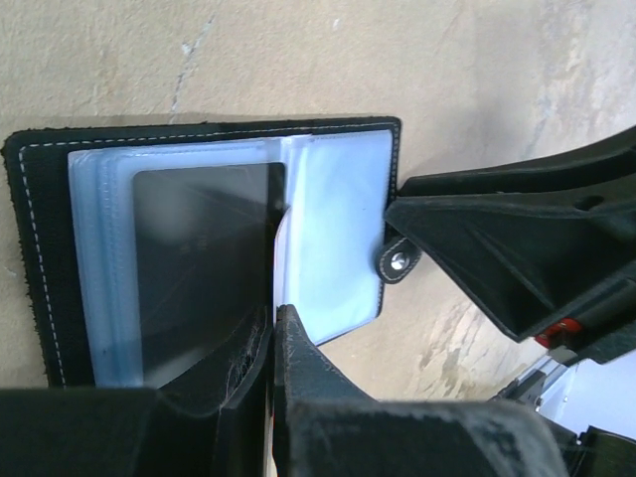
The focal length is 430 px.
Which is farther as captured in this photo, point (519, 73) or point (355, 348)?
point (519, 73)

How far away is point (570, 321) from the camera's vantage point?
17.6 centimetres

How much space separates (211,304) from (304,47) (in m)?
0.098

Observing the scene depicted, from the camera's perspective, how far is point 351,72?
173 millimetres

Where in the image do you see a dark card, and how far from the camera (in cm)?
(208, 248), 14.2 cm

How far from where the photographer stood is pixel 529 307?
0.184m

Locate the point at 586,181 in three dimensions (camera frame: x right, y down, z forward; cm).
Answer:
(10.9, -2.3, 17.7)

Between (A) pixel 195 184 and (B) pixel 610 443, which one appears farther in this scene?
(B) pixel 610 443

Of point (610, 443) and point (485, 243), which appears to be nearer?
point (485, 243)

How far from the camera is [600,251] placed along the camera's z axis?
0.531ft

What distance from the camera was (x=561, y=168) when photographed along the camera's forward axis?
0.179 m

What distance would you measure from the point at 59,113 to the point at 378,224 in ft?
0.464

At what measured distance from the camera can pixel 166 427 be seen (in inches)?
1.39

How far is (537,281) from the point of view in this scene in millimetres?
179

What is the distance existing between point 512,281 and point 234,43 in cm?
14.6

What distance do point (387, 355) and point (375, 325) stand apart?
0.105ft

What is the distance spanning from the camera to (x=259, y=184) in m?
0.151

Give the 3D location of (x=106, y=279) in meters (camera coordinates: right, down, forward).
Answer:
(-0.061, 0.012, 0.120)
